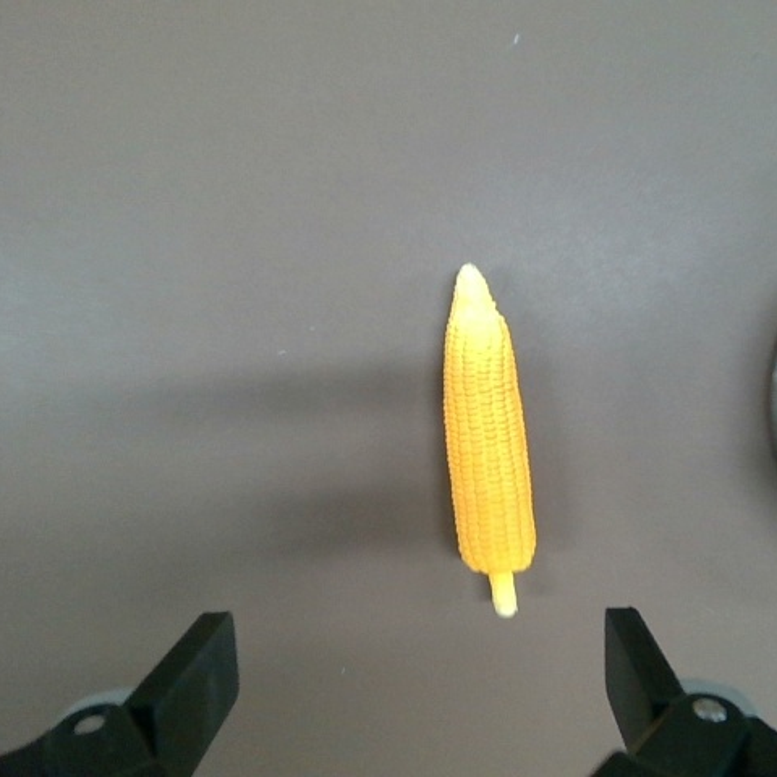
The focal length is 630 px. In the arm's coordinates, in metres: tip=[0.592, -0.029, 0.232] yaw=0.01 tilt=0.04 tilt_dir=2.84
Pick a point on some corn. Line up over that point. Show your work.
Corn: at (489, 476)
Going straight down, the gripper lands at: (453, 458)
Gap right in the picture ≈ 0.021 m
Gap up in the picture ≈ -0.009 m
Picture right, in the arm's axes = (cos(yaw), sin(yaw)) = (cos(0.01), sin(0.01)) = (1.000, 0.010)
Picture up, in the arm's axes = (-sin(yaw), cos(yaw)) = (-0.010, 1.000)
Move = gap right × picture right + gap up × picture up = 0.021 × (1.000, 0.010) + (-0.009) × (-0.010, 1.000) = (0.021, -0.009) m
Goal = tip + move = (0.592, -0.029) + (0.021, -0.009) = (0.613, -0.038) m
Length of the move = √(0.021² + (-0.009)²) = 0.023 m
Lined up already (within 0.02 m)? 0.023 ≥ 0.02, so no
